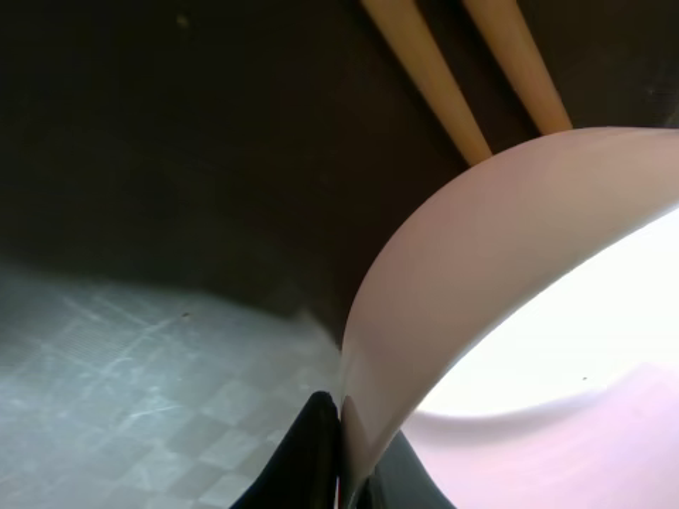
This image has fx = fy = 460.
**What distance separates the spot at <399, 28> from the spot at <447, 447>, in cm? A rough figure will do.**
10

**Does the spot at <601, 317> or the chopsticks at <442, 85> sit farther from the camera?**
spot at <601, 317>

**Depth estimate for the spot at <567, 310>, please. Use cm. A rough figure will do.**
11

**Is the gap between the camera and the spot at <248, 403> smaller than 7 centimeters?**
no

**Please determine whether the spot at <88, 58> is closer to the camera than the spot at <447, 447>.**
yes

